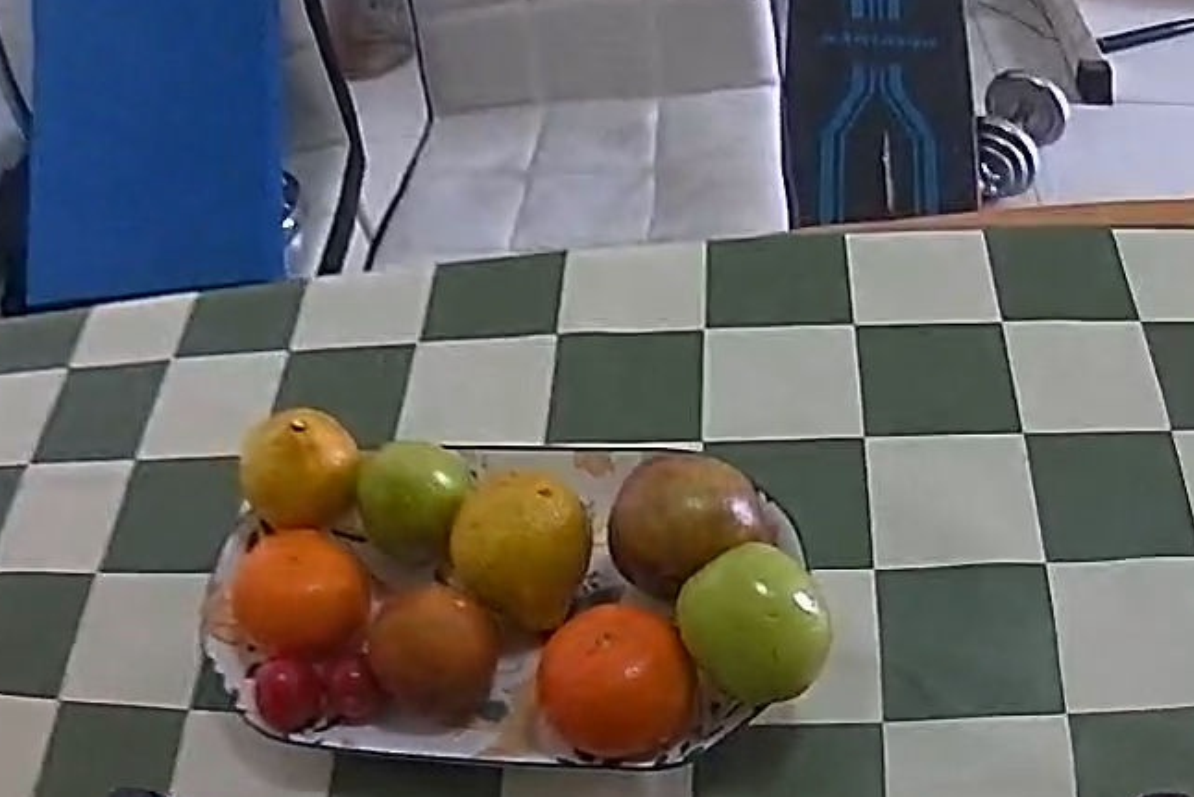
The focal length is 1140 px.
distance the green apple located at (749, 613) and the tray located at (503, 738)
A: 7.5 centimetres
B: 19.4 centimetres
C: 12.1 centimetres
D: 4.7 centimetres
C: 12.1 centimetres
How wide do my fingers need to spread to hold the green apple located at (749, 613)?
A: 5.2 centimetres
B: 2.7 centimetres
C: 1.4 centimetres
A: 5.2 centimetres
